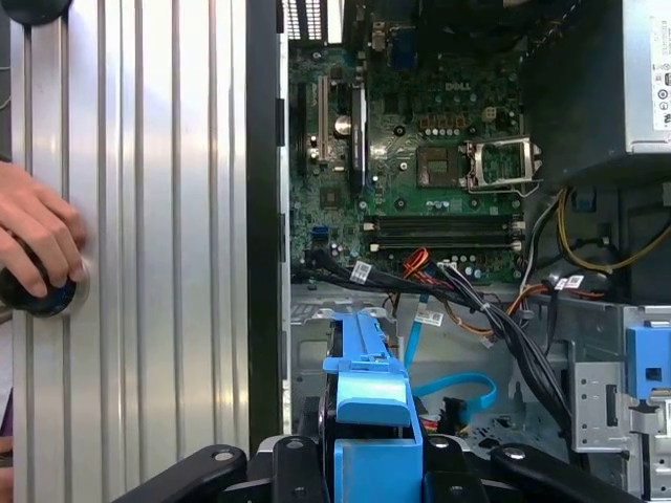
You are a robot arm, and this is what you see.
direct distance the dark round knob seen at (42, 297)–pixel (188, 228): 146 millimeters
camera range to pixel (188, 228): 439 millimeters
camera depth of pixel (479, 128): 424 millimeters
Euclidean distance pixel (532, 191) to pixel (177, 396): 417 millimeters
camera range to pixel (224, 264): 439 millimeters
